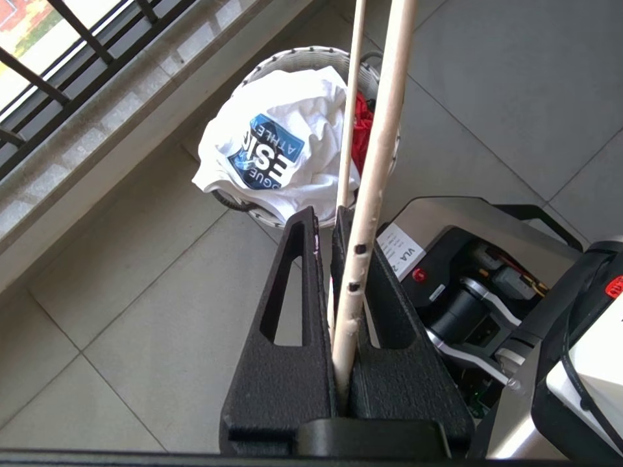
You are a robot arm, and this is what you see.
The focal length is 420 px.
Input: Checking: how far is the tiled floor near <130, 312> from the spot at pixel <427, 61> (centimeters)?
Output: Estimated: 107.4 centimeters.
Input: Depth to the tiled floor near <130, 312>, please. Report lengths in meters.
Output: About 1.131 meters from the camera.
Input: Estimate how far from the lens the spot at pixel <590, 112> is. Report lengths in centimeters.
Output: The camera is 120.6 centimeters from the spot at pixel <590, 112>.
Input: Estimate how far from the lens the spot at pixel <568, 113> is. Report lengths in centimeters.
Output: Close to 120.4 centimeters.
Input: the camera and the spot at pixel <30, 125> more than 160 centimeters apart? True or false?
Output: False.
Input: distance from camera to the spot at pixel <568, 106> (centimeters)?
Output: Depth: 120.5 centimeters.
